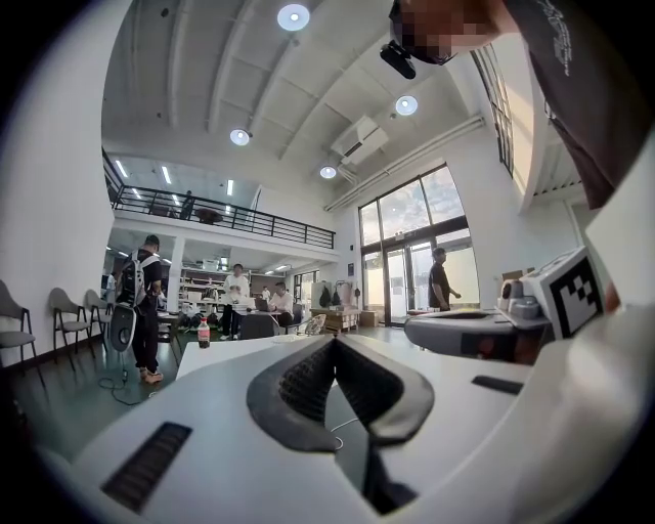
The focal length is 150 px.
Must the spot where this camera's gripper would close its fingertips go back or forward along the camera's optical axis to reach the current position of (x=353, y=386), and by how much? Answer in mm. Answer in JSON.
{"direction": "back", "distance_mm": 32}

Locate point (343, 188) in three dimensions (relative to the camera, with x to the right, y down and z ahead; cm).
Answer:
(56.9, -284.2, 568.9)

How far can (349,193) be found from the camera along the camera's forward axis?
507.8 cm

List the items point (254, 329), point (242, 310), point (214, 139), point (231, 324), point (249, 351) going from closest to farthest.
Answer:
point (249, 351) → point (254, 329) → point (242, 310) → point (231, 324) → point (214, 139)

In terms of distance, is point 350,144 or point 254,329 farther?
point 350,144

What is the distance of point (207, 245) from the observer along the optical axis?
11.731 ft

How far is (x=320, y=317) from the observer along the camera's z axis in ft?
7.082

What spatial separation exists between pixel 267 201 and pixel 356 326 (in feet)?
16.409

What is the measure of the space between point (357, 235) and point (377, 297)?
84.36 inches

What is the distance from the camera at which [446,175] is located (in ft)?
10.651

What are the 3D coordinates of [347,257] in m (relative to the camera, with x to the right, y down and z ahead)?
(0.649, -0.139, 5.324)

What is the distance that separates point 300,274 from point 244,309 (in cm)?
471.5

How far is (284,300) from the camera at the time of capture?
286.4 centimetres

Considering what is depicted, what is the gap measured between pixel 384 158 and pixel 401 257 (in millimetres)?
3231

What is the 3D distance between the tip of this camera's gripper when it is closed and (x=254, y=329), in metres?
1.768

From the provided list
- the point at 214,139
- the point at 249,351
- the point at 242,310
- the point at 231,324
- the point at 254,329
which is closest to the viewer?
the point at 249,351

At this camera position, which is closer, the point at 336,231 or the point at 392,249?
the point at 392,249

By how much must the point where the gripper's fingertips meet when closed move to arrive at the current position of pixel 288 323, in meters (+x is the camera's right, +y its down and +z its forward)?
(-0.786, 1.147, 2.676)

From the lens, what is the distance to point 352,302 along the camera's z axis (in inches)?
180.44

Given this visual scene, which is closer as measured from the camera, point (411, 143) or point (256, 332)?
point (256, 332)

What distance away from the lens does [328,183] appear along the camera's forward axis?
5862mm

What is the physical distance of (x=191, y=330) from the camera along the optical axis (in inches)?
99.57

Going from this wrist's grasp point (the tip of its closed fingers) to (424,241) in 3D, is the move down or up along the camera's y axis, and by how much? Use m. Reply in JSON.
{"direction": "up", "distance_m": 0.596}

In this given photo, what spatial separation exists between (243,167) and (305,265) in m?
4.428

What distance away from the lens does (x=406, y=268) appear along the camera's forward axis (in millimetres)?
4065

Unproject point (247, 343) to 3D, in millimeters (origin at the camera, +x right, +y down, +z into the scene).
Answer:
(-483, 487, 790)

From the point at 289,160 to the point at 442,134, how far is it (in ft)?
15.701
